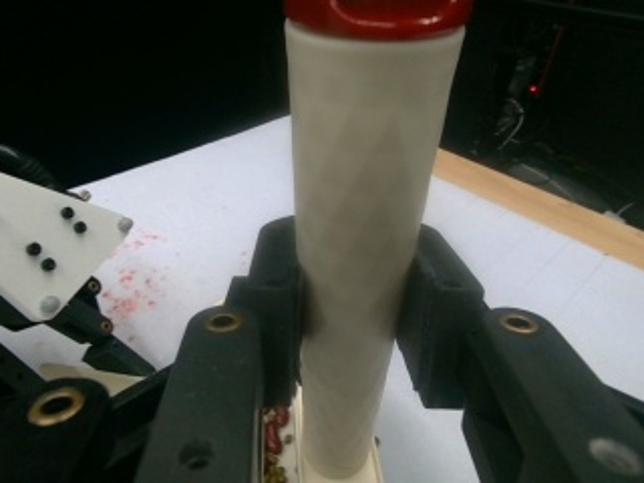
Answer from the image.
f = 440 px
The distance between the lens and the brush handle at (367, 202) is 7.1 cm.
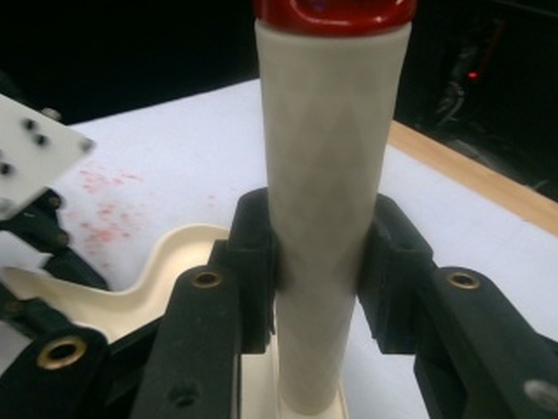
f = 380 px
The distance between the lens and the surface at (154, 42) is 100.5 cm.
